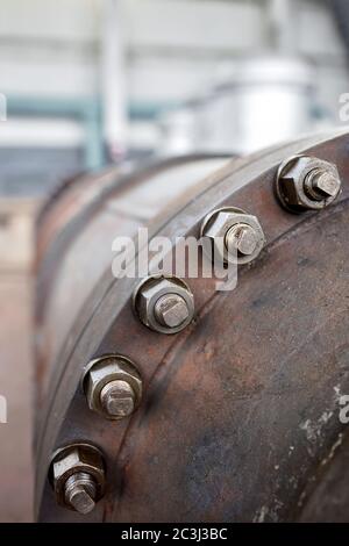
Prompt: Please report the distance between the lens and the metal bolt @ (78, 476). Give it in m.
Response: That's 0.583 meters.

Prompt: Check: the spot at pixel (226, 465) nearer than 0.4 meters to camera? Answer yes or no.
Response: no

Prompt: How far from the camera would you say the spot at pixel (327, 351) is in m?
Response: The spot at pixel (327, 351) sits about 0.618 meters away.

